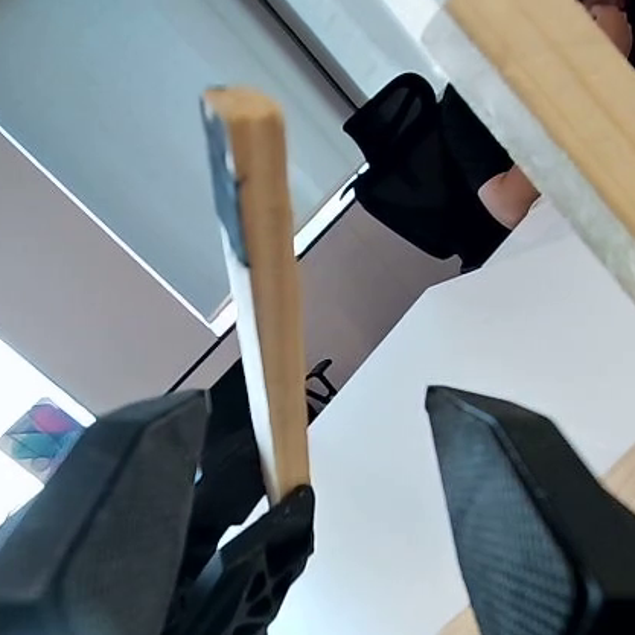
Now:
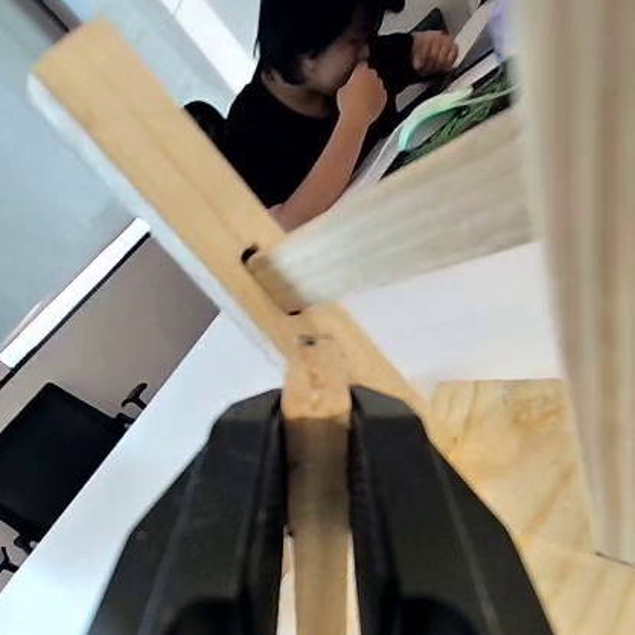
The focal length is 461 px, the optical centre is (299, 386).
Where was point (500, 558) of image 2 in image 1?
on the gripper
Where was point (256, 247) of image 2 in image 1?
out of view
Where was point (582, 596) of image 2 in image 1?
out of view
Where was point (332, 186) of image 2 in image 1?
hidden
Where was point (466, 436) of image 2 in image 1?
out of view
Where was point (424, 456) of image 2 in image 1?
on the gripper
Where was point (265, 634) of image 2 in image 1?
on the gripper
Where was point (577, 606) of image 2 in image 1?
out of view
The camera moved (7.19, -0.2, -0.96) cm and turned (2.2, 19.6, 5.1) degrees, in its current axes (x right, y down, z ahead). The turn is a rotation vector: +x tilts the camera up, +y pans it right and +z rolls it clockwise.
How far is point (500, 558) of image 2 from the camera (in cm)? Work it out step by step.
Match in image 1: it moves with the camera, so can't triangulate
Depth by eye ≈ 6.0 cm
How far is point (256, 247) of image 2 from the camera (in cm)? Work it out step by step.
Match in image 1: out of view, so can't triangulate
Depth by eye ≈ 17.1 cm
